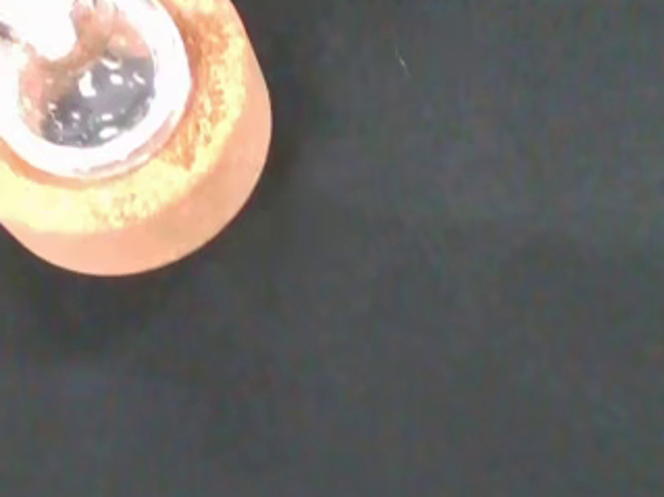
**Question:** Is pixel (159, 94) in excess of 30 inches from the lens? Format: JSON
**Answer:** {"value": false}

**Question:** the depth at pixel (36, 273)? Answer in inches. Format: JSON
**Answer:** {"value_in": 13}

**Question:** What's the depth of pixel (192, 315) in this frame? Answer in inches. Format: JSON
**Answer:** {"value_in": 12}

**Question:** Give me the direct distance from pixel (142, 402) to pixel (36, 273). Answer in inches. Format: JSON
**Answer:** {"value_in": 2}

**Question:** How far is pixel (115, 493) from where the picture was taken? Answer in inches. Format: JSON
**Answer:** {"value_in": 12}

**Question:** Depth of pixel (142, 402) from the viewer? Answer in inches. Format: JSON
**Answer:** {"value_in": 12}

